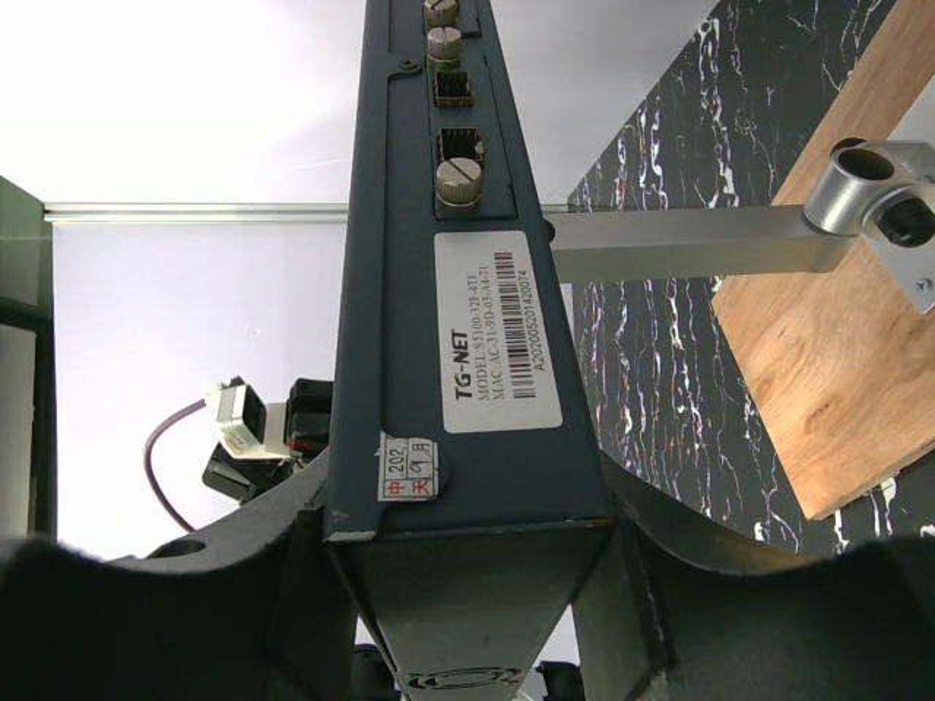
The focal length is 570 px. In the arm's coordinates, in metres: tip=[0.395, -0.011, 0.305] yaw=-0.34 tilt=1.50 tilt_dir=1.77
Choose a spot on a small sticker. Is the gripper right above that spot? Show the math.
Small sticker: pixel (406, 459)
Where the gripper would land: right of the image
Offset right in the image: about 0.057 m (measured parallel to the ground, though from here the point appears left of the landing spot)
Offset up in the image: about -0.006 m
Image right, in the arm's axes = (cos(yaw), sin(yaw)) = (cos(-0.34), sin(-0.34)) = (0.943, -0.333)
Image up, in the arm's axes = (-sin(yaw), cos(yaw)) = (0.333, 0.943)
Move = offset right * image right + offset up * image up = 0.057 * (0.943, -0.333) + (-0.006) * (0.333, 0.943) = (0.052, -0.025) m
Goal = tip + move = (0.395, -0.011) + (0.052, -0.025) = (0.447, -0.036) m
Length of the move = sqrt(0.052^2 + (-0.025)^2) = 0.058 m
Lined up (within 0.02 m)? 0.058 >= 0.02, so no
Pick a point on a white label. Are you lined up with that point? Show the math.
White label: pixel (498, 376)
Where the gripper would land: right of the image
Offset right in the image: about 0.050 m (measured parallel to the ground, though from here the point appears left of the landing spot)
Offset up in the image: about 0.008 m
Image right, in the arm's axes = (cos(yaw), sin(yaw)) = (cos(-0.34), sin(-0.34)) = (0.943, -0.333)
Image up, in the arm's axes = (-sin(yaw), cos(yaw)) = (0.333, 0.943)
Move = offset right * image right + offset up * image up = 0.050 * (0.943, -0.333) + 0.008 * (0.333, 0.943) = (0.050, -0.009) m
Goal = tip + move = (0.395, -0.011) + (0.050, -0.009) = (0.445, -0.020) m
Length of the move = sqrt(0.050^2 + (-0.009)^2) = 0.051 m
Lined up (within 0.02 m)? 0.051 >= 0.02, so no
